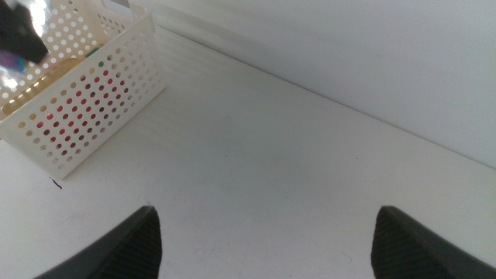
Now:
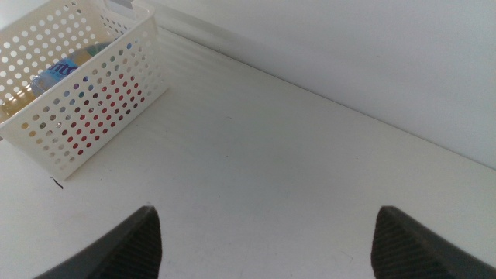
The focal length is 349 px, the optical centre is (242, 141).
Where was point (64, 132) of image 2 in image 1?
[62, 132]
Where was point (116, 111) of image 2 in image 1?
[114, 110]
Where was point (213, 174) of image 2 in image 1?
[212, 174]
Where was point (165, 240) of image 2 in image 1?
[164, 240]
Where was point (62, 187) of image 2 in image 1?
[60, 187]
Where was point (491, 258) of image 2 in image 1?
[491, 257]
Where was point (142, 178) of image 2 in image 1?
[141, 178]
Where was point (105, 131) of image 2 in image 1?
[102, 130]
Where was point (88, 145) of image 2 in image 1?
[86, 144]
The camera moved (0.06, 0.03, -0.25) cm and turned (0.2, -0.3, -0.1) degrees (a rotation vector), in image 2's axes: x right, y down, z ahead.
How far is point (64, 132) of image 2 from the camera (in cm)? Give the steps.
In image 1: (62, 132)
Lens distortion: small
Without the rotation = (62, 132) rotated by (-0.2, 0.3, 0.1) degrees = (64, 133)
Parallax in y = 133 - 132 = 1 px, too small to triangulate
Depth by eye ~ 46.5 cm
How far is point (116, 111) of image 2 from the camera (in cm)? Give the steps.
In image 1: (114, 110)
Lens distortion: small
Without the rotation = (114, 110) rotated by (-0.2, 0.3, 0.1) degrees = (116, 111)
Parallax in x = 116 - 116 = 0 px, too small to triangulate
Depth by eye ~ 53.0 cm
